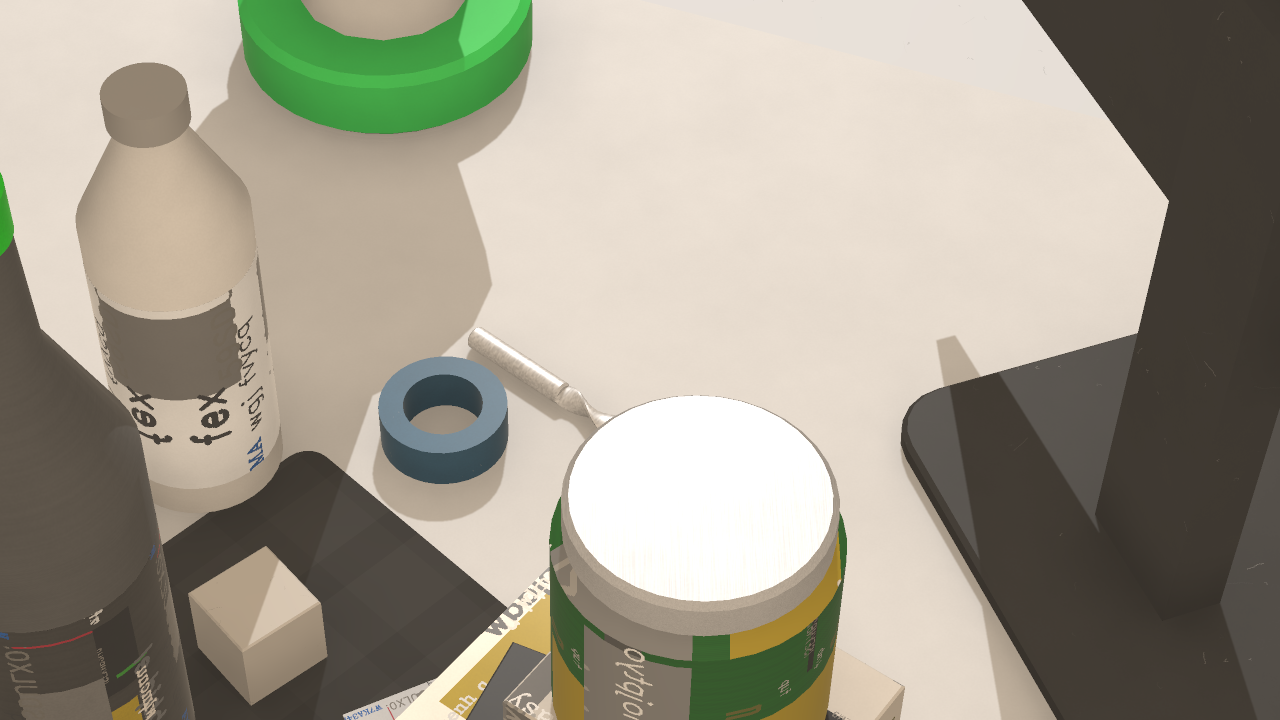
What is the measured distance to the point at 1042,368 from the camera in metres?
1.057

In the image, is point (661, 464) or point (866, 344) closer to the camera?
point (661, 464)

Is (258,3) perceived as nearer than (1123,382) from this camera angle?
No

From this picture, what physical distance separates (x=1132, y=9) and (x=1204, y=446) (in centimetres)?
16.0

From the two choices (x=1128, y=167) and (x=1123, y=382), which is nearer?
(x=1123, y=382)

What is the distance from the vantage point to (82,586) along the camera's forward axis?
2.553ft

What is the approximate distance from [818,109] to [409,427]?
0.275 m

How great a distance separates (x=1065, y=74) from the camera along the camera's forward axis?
214.4 cm

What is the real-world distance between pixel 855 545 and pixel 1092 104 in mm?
1185

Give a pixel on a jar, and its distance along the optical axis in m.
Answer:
(695, 568), 0.697 m

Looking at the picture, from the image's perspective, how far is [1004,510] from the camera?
100.6 centimetres

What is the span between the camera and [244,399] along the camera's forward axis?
38.40 inches

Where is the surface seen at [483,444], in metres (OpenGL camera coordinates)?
(-0.062, -0.033, -1.015)

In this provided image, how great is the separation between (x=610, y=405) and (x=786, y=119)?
19.2 cm

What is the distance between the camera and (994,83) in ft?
7.003

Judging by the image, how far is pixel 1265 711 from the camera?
3.096ft

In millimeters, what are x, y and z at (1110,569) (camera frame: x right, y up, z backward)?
(181, -81, -987)

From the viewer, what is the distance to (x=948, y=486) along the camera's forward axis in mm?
1013
